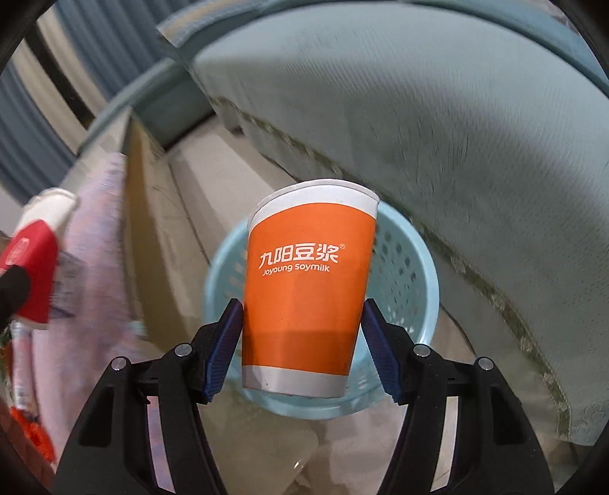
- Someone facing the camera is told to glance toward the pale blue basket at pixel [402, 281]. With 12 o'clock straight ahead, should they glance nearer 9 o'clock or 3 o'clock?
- 9 o'clock
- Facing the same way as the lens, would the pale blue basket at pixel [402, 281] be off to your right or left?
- right
